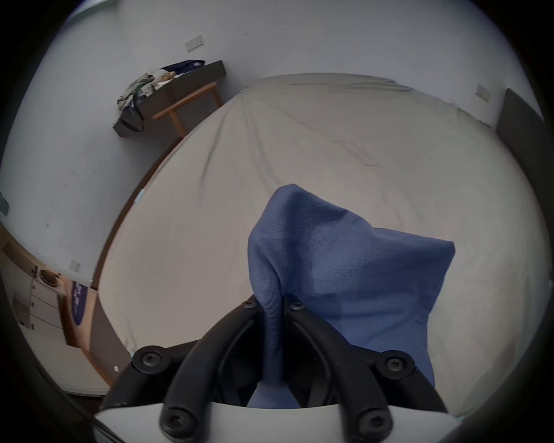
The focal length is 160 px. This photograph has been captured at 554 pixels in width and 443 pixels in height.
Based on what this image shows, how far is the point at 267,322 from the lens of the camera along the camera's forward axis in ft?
0.281

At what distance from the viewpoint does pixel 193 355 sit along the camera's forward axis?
0.147 ft

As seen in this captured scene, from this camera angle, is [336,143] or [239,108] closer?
[336,143]

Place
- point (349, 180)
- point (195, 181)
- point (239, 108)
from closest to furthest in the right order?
point (349, 180), point (195, 181), point (239, 108)

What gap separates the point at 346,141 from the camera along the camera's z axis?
32.6cm

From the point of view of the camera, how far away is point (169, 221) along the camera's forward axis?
0.988ft

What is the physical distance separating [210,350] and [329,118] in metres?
0.516

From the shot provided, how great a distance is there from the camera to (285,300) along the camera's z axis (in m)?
0.095

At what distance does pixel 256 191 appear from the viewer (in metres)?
0.291

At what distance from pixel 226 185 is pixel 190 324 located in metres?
0.262

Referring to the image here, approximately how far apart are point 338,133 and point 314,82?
0.582 meters

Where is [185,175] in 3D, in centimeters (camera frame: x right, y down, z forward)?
(-24.0, -12.2, 37.4)

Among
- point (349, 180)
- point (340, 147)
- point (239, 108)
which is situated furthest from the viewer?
point (239, 108)

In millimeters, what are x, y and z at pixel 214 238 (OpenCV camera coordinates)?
(-103, 26, 255)

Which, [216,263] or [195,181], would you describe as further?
[195,181]

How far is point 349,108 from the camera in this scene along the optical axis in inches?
16.60

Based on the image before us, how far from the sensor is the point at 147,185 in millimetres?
412

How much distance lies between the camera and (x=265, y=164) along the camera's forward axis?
32.8 cm

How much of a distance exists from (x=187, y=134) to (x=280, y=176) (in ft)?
2.645

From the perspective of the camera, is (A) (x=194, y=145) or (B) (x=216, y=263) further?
(A) (x=194, y=145)

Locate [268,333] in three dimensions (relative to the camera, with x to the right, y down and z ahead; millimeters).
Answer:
(-5, 66, 83)

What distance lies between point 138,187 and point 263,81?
57.91 inches

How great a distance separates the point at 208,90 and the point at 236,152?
0.694 meters
